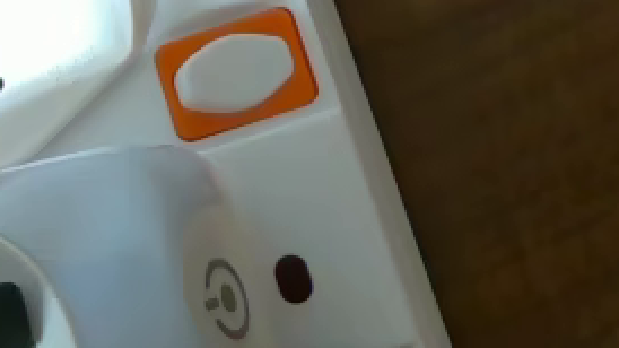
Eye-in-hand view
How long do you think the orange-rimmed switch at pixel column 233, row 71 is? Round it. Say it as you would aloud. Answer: Two centimetres
